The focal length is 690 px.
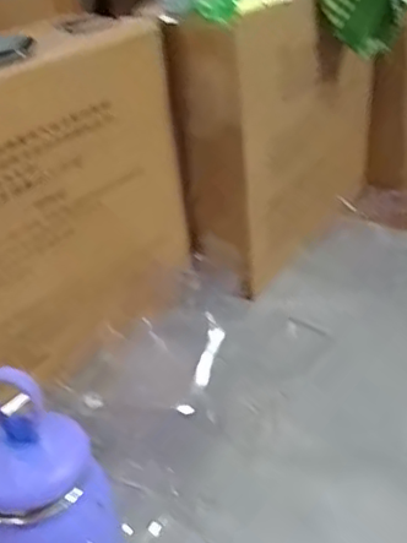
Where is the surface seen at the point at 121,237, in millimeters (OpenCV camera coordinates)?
(-73, -31, 621)

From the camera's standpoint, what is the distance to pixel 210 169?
0.657 metres

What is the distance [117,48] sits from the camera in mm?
546

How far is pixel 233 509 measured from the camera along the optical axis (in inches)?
19.08

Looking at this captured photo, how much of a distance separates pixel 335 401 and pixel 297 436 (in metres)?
0.052

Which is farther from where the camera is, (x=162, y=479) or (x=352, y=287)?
(x=352, y=287)

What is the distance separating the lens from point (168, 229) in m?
0.656

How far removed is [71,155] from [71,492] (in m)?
0.293

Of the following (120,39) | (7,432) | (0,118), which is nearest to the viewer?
(7,432)

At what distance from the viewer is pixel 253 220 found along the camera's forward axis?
65.2 centimetres

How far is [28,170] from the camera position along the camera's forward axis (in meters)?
0.522

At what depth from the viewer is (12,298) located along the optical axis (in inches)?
21.66

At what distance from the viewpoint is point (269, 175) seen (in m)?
0.655

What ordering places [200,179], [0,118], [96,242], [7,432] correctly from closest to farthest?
[7,432]
[0,118]
[96,242]
[200,179]

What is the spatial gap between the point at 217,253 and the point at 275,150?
0.115 metres

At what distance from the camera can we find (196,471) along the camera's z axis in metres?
0.508

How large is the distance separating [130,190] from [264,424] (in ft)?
0.754

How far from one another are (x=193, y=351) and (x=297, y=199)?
252mm

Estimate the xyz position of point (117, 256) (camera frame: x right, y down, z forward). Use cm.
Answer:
(-7.8, -1.4, 62.6)

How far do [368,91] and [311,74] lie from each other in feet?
0.531

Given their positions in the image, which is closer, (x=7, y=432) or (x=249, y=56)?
(x=7, y=432)

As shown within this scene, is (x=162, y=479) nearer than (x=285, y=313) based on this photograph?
Yes

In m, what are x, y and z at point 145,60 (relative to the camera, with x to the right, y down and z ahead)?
(-0.048, -0.175, 0.567)
